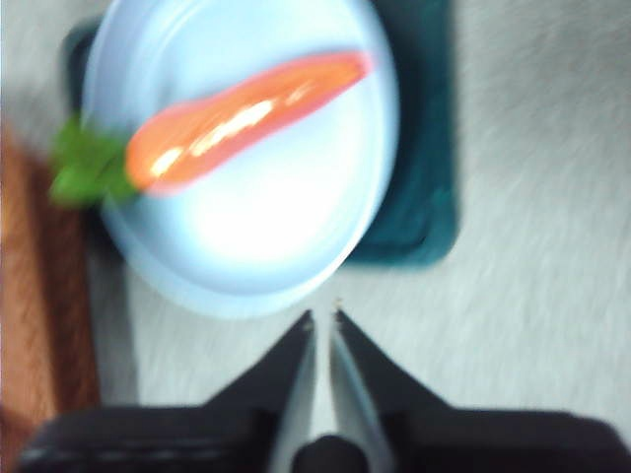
- Estimate how far from the lens the spot at pixel (x=153, y=176) is.
- roughly 246mm
- Camera distance of the spot at pixel (x=263, y=345)?
- roughly 288mm
- Is the spot at pixel (x=236, y=175) or the spot at pixel (x=370, y=146) the nearer one?
- the spot at pixel (x=370, y=146)
- From this vantage point, how far off is the spot at pixel (x=503, y=301)?
- roughly 218mm
